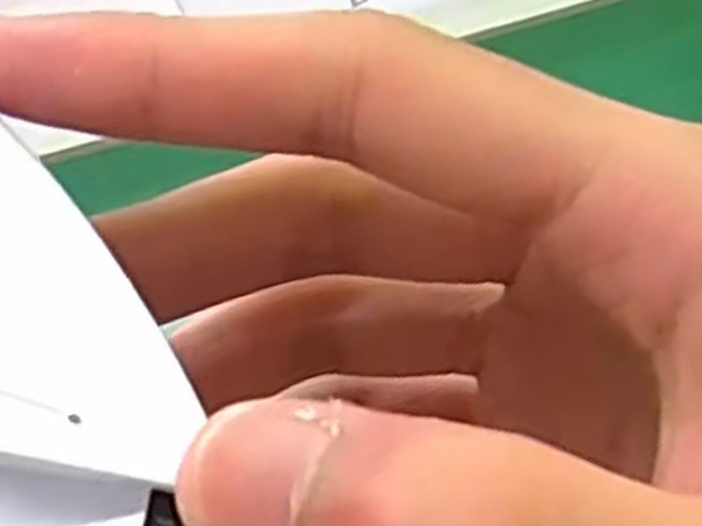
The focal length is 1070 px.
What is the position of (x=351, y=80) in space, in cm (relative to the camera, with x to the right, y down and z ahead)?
(0.0, -2.1, 12.6)

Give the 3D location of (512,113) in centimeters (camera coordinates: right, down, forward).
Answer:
(1.9, -1.8, 12.5)

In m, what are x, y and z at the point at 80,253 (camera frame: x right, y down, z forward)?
(-0.028, -0.001, 0.121)

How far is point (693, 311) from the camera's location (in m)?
0.118

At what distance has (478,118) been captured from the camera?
0.126 meters

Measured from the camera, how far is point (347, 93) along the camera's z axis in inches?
4.95

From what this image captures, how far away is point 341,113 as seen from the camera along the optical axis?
0.127 metres

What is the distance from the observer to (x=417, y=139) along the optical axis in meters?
0.127

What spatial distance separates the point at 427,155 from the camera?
0.127m

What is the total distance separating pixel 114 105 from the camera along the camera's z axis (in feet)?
0.423

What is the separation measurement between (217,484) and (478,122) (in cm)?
5.3

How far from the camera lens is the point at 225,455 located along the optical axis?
3.85 inches

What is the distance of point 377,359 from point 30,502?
76 mm

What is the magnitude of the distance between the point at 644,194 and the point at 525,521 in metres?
0.046

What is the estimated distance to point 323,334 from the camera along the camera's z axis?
168 millimetres
